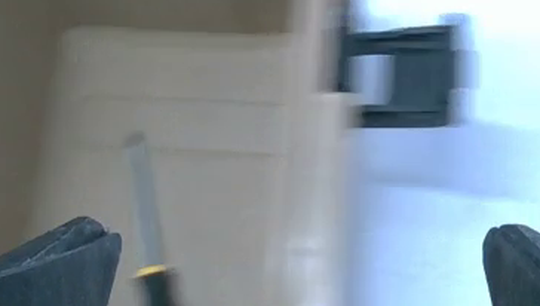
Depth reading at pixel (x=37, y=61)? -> 43.7 cm.
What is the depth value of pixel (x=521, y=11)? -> 44.5 cm.
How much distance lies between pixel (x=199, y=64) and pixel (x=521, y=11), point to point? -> 23.1 cm.
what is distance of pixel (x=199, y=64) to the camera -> 46.2 cm.
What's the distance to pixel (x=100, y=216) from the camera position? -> 44.8 cm.
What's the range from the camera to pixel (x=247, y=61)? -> 45.7 cm.
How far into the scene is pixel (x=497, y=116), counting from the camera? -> 42.9 cm.
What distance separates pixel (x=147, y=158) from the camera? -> 45.2 cm.
